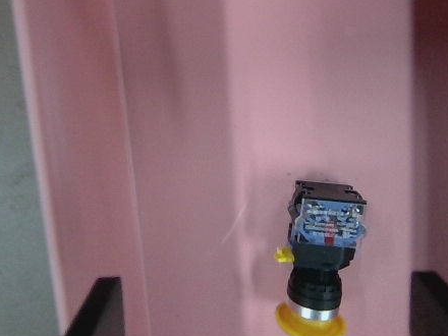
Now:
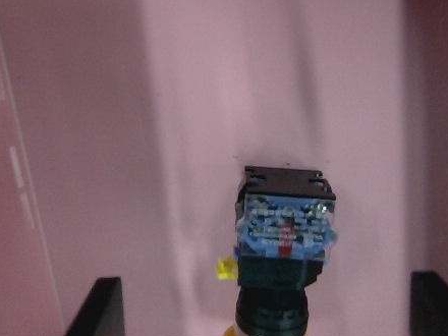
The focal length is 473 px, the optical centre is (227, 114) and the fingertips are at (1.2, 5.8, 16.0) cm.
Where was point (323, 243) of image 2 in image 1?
[356, 236]
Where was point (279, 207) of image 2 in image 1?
[326, 208]
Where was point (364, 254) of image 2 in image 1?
[381, 248]
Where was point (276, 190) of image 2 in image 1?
[323, 197]
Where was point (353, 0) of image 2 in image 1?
[377, 63]
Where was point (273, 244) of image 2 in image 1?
[321, 235]
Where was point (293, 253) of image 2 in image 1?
[335, 242]
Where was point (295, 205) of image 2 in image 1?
[337, 207]
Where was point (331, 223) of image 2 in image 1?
[362, 221]
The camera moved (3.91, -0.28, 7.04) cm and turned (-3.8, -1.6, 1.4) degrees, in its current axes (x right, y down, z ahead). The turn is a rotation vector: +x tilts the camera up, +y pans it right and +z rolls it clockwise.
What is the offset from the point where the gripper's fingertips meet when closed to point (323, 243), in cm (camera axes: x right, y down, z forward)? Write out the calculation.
Match in image 1: (356, 236)
Lens distortion: small
With the camera's turn undone = (356, 236) rotated by (3.8, 1.6, -1.4) degrees = (371, 201)
Shift in x = 371 − 323 = 48 px
Pixels from centre = 371 − 227 = 144 px
Depth = (focal length × move right − pixels from centre × move ahead) / shift = (473 × 3.91 − 144 × 7.04) / 48 = (1849.43 − 1013.76) / 48 = 835.67 / 48 = 17.4 cm
Right of the camera = (x − centre x) × depth / focal length = (323 − 227) × 17.4 / 473 = 3.5 cm
Down from the camera = (y − centre y) × depth / focal length = (243 − 114) × 17.4 / 473 = 4.7 cm
From the fingertips = (right, down, depth) − fingertips = (3.5, 4.7, 17.4) − (1.2, 5.8, 16.0) = (2.3, -1.1, 1.4) cm
Would the fingertips close on that exact spot? no
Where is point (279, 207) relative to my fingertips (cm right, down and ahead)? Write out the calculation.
Match in image 1: (326, 208)
Lens distortion: small
With the camera's turn undone = (326, 208) rotated by (3.8, 1.6, -1.4) degrees = (341, 174)
Shift in x = 341 − 279 = 62 px
Pixels from centre = 341 − 227 = 114 px
Depth = (focal length × move right − pixels from centre × move ahead) / shift = (473 × 3.91 − 114 × 7.04) / 62 = (1849.43 − 802.56) / 62 = 1046.87 / 62 = 16.9 cm
Right of the camera = (x − centre x) × depth / focal length = (279 − 227) × 16.9 / 473 = 1.9 cm
Down from the camera = (y − centre y) × depth / focal length = (207 − 114) × 16.9 / 473 = 3.3 cm
From the fingertips = (right, down, depth) − fingertips = (1.9, 3.3, 16.9) − (1.2, 5.8, 16.0) = (0.7, -2.5, 0.9) cm
Would the fingertips close on that exact spot? no
